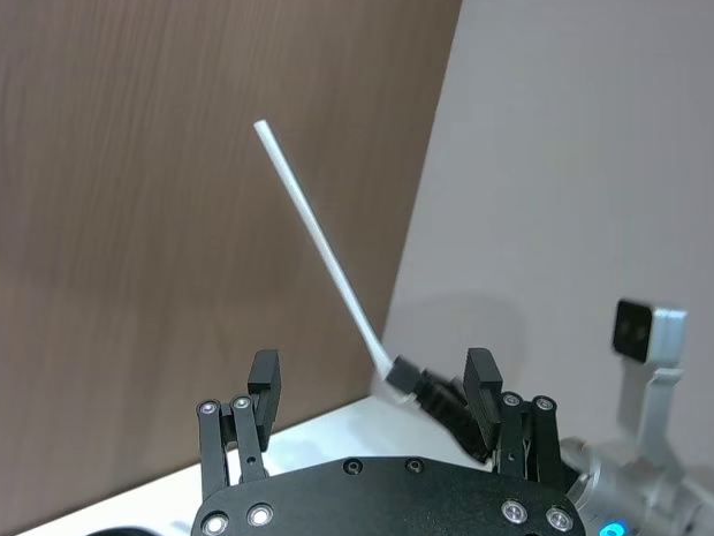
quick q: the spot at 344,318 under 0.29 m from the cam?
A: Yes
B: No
B

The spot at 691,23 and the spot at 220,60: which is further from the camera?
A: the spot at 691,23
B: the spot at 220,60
A

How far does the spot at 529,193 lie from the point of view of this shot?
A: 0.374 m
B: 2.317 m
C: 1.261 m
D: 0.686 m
D

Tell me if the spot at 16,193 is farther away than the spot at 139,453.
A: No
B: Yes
A

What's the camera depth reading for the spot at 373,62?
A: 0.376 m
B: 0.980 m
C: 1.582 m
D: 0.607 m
D

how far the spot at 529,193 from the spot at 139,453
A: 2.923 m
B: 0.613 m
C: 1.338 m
B

